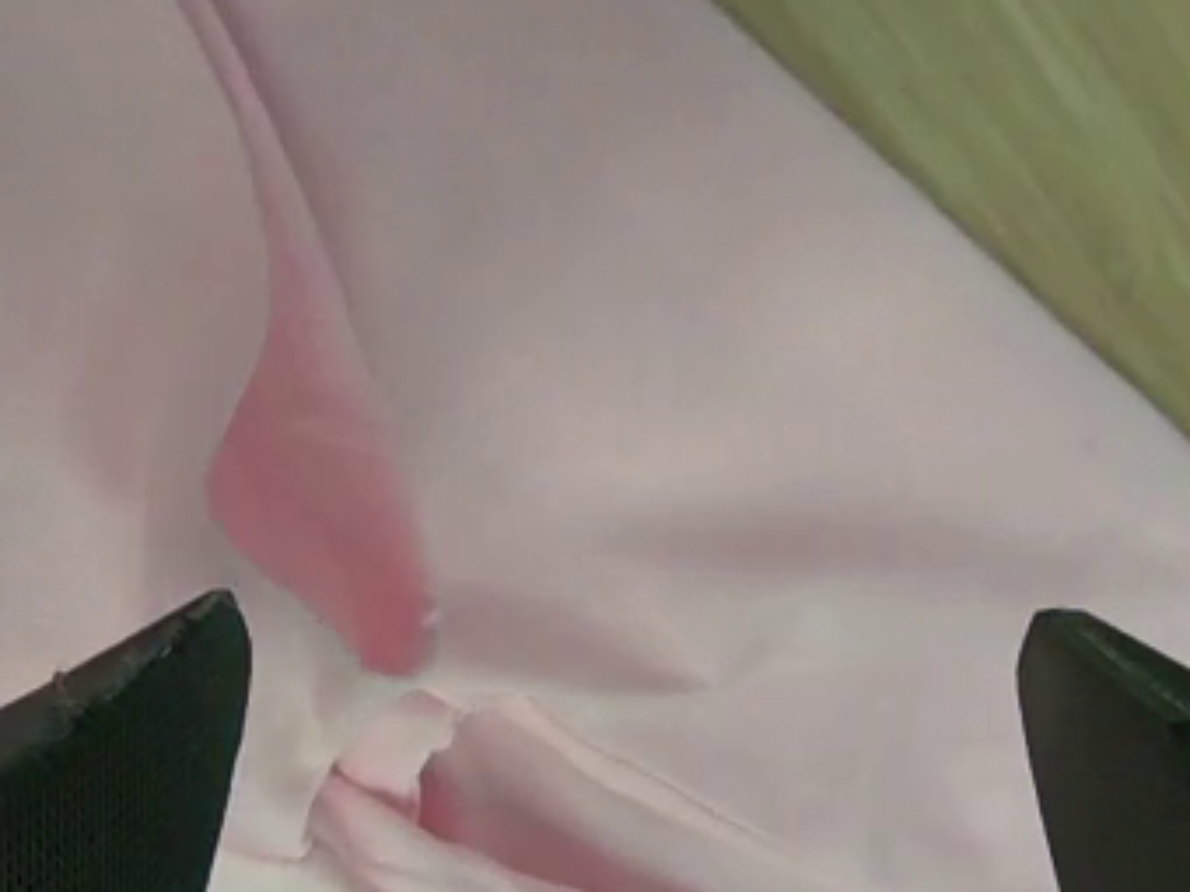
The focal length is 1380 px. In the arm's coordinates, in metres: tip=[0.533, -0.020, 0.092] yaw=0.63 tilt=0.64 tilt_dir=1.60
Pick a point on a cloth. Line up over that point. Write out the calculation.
Cloth: at (607, 501)
Where the gripper would land: (458, 431)
Error right in the picture ≈ 0.025 m
Error up in the picture ≈ -0.015 m
Picture right, in the arm's axes = (cos(yaw), sin(yaw)) = (cos(0.63), sin(0.63)) = (0.808, 0.589)
Picture up, in the arm's axes = (-sin(yaw), cos(yaw)) = (-0.589, 0.808)
Move = error right · picture right + error up · picture up = 0.025 · (0.808, 0.589) + (-0.015) · (-0.589, 0.808) = (0.029, 0.003) m
Target = tip + move = (0.533, -0.020) + (0.029, 0.003) = (0.562, -0.017) m
Distance to move = √(0.029² + 0.003²) = 0.029 m
Lined up before moving (within 0.02 m)? 0.029 ≥ 0.02, so no
